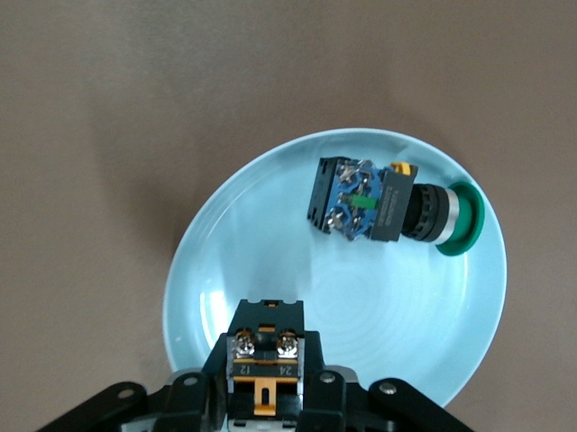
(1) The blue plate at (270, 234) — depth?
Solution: In camera coordinates, the blue plate at (270, 234) has a depth of 18.2 cm.
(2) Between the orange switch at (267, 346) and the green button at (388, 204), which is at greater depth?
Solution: Of the pair the orange switch at (267, 346) and the green button at (388, 204), the one farther out is the green button.
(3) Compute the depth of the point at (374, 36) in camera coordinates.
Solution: In this image, the depth of the point at (374, 36) is roughly 17.1 cm.
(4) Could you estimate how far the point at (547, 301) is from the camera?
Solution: From the viewpoint of this photo, the point at (547, 301) is 23.1 cm away.
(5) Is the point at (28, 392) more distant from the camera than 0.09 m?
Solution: yep
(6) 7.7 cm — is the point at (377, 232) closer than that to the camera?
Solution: nope
